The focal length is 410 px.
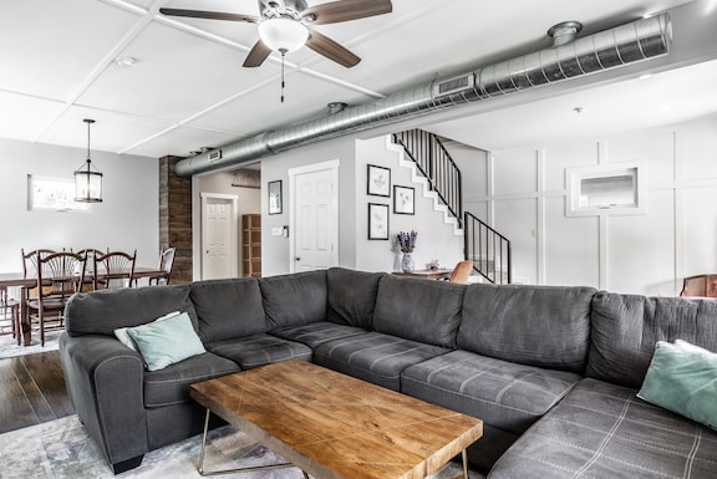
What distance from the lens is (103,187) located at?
6.92 m

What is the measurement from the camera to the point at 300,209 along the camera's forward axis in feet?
18.5

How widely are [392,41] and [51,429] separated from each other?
3464mm

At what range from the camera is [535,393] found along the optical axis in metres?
1.95

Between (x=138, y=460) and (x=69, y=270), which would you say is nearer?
(x=138, y=460)

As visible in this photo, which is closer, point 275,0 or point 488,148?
point 275,0

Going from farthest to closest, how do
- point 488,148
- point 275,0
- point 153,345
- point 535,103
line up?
1. point 488,148
2. point 535,103
3. point 153,345
4. point 275,0

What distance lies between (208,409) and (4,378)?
2.70 meters

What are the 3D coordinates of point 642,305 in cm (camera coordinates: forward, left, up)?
(216, -151, -35)

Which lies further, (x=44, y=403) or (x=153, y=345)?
(x=44, y=403)

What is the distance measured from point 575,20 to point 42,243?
7.45 metres

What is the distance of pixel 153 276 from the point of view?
16.6 ft

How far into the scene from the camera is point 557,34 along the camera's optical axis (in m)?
2.81

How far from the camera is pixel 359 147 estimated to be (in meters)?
4.88

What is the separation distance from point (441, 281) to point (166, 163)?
612 cm

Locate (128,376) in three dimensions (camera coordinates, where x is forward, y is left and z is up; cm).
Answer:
(212, 119, -71)

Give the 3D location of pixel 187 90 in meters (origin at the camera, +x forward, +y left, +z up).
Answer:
(4.04, 1.69, 1.48)

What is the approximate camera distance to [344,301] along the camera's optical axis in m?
3.59

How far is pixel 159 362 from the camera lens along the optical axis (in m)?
2.38

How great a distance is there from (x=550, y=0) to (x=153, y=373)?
3207 millimetres

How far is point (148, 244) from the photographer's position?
7415 millimetres

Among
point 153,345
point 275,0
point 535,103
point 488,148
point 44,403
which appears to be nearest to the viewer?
point 275,0

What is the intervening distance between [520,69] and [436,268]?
331 centimetres
